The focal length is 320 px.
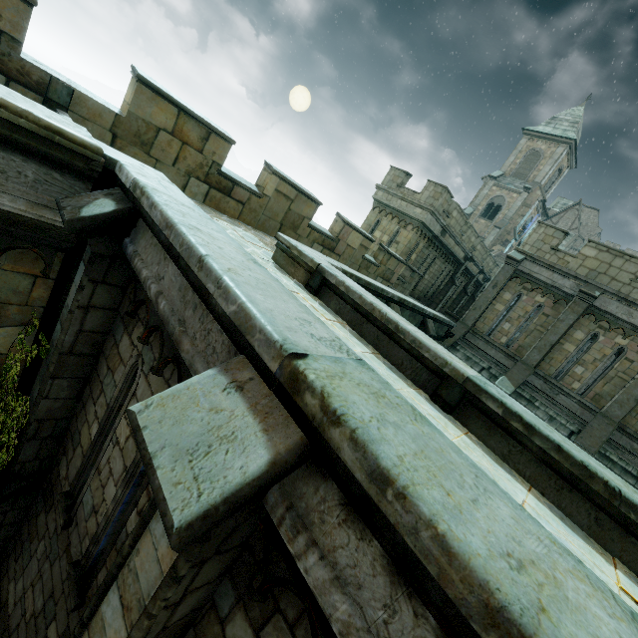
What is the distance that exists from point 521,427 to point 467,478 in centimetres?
275

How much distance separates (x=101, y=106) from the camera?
6.38 metres

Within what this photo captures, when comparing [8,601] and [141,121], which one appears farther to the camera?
[141,121]

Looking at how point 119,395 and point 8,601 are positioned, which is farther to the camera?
point 8,601

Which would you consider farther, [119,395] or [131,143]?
[131,143]

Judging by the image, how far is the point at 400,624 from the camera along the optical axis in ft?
4.28

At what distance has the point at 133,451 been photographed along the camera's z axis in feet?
11.2

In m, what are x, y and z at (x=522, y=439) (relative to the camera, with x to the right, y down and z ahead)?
(2.39, 1.41, 3.74)

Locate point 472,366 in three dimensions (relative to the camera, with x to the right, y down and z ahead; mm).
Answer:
(7229, 2237, 15070)

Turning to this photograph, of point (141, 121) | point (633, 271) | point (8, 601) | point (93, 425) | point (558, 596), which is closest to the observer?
point (558, 596)

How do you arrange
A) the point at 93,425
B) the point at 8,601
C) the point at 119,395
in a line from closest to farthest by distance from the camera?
the point at 119,395 → the point at 93,425 → the point at 8,601

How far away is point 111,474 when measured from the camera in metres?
3.63

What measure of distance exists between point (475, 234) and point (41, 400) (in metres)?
23.6

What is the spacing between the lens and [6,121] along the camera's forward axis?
10.5ft

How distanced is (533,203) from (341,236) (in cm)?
3321

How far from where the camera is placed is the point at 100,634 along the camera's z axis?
7.59 ft

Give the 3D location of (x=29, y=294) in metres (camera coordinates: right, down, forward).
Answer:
(-3.99, -0.34, 4.39)

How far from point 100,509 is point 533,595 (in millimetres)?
4339

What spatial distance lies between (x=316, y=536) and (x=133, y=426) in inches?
43.1

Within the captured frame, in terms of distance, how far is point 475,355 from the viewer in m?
15.4

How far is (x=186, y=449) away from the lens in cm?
156

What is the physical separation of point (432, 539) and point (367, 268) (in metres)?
14.2

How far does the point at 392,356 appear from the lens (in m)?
4.96
